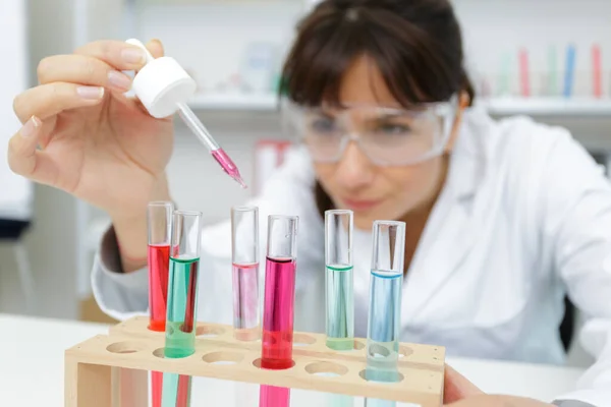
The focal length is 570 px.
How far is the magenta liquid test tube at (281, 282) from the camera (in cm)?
37.8
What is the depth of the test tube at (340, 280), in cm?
39.1
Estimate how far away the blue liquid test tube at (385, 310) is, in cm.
37.0
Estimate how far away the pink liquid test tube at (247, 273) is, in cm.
40.3
